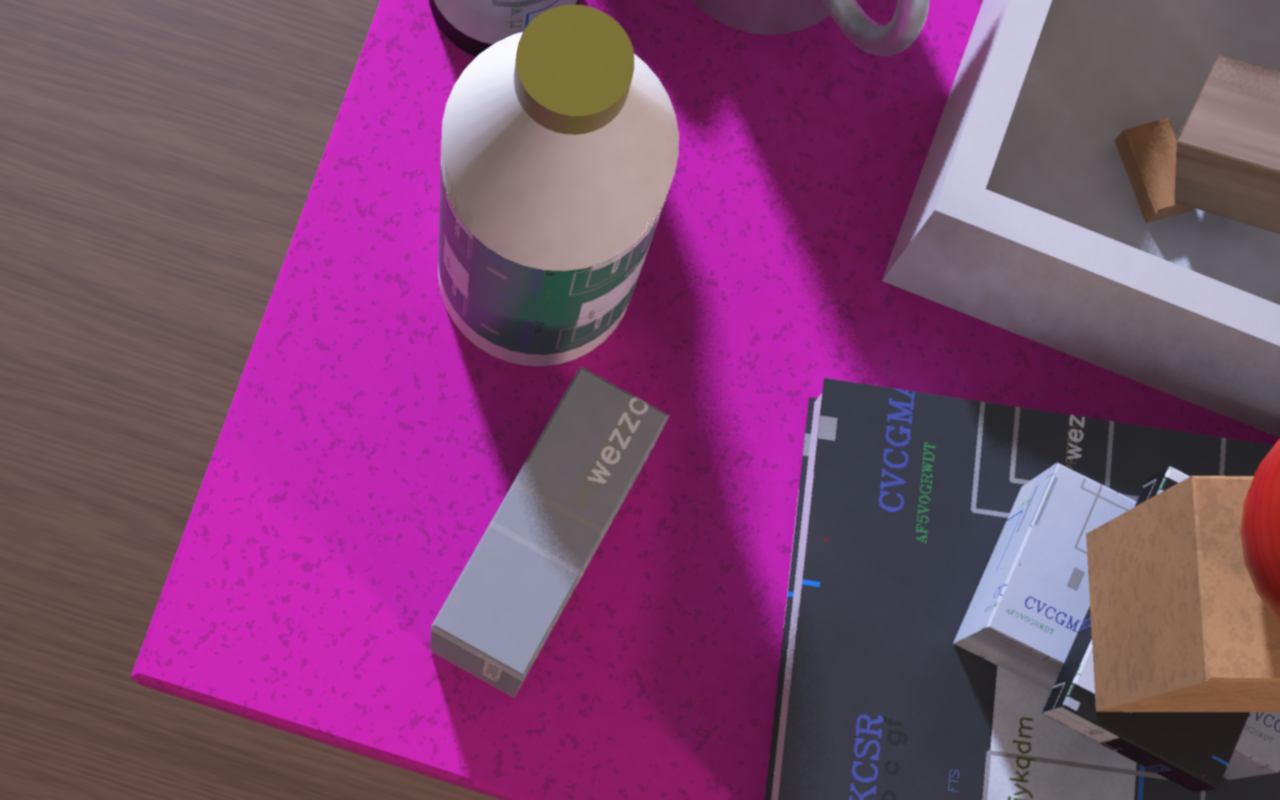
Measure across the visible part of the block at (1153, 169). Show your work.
True size ≈ 3.3 cm
Edges: (1141, 125), (1167, 216)
Size in the image = √((1167 − 1141)² + (216 − 125)²) = 95 px
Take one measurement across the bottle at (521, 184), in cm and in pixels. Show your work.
True size ≈ 6.3 cm
Edges: (440, 182), (668, 188)
Size in the image = √((668 − 440)² + (188 − 182)²) = 228 px
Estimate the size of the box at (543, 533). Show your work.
True size ≈ 10.0 cm
Edges: (467, 671), (623, 390)
Size in the image = √((623 − 467)² + (671 − 390)²) = 321 px
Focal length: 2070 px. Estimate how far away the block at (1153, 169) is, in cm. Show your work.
Depth = focal length × true size / size in the image = 2070 × 3.3 / 95 = 71.9 cm
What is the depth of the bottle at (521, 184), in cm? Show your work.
Depth = focal length × true size / size in the image = 2070 × 6.3 / 228 = 57.2 cm
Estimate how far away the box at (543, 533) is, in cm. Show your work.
Depth = focal length × true size / size in the image = 2070 × 10.0 / 321 = 64.5 cm
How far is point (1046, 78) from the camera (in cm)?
72.6
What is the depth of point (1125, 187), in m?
0.72
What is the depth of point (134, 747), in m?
1.27
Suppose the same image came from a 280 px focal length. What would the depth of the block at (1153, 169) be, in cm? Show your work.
Depth = focal length × true size / size in the image = 280 × 3.3 / 95 = 9.7 cm
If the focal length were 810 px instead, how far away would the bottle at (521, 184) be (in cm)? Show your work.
Depth = focal length × true size / size in the image = 810 × 6.3 / 228 = 22.4 cm
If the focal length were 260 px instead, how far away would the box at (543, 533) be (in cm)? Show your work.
Depth = focal length × true size / size in the image = 260 × 10.0 / 321 = 8.1 cm
